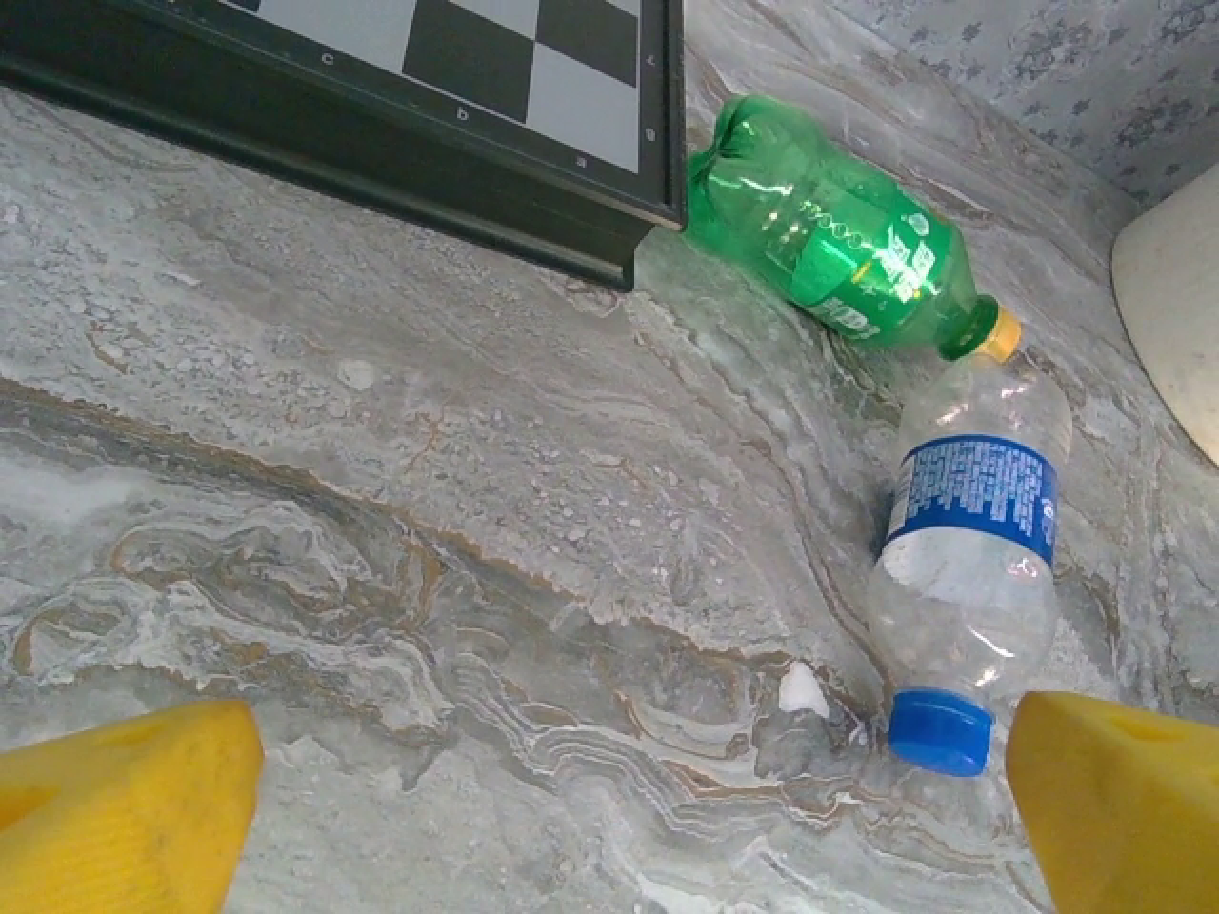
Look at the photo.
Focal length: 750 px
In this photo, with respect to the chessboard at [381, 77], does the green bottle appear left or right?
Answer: right
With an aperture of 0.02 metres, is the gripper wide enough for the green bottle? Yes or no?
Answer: no
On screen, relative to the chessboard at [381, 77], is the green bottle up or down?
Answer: down
